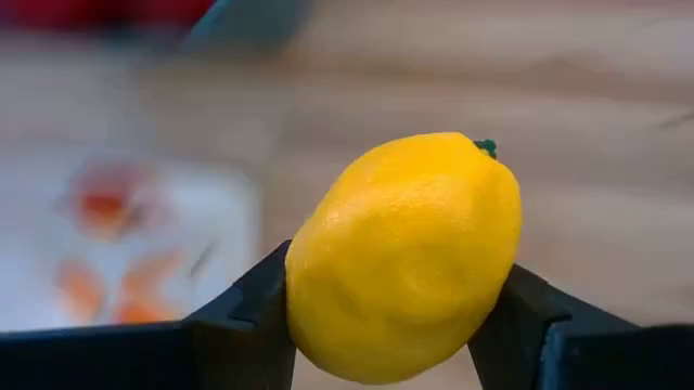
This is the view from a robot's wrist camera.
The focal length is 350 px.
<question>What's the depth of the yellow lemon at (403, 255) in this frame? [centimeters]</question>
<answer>6.8 centimeters</answer>
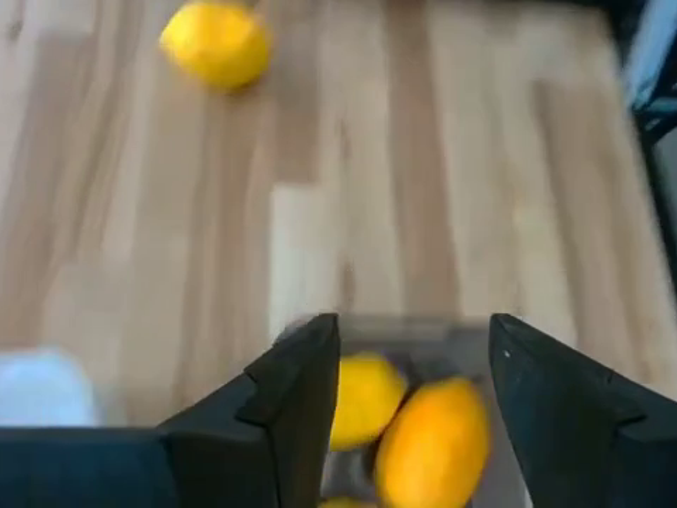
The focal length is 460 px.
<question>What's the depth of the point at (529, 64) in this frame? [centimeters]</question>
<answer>39.8 centimeters</answer>
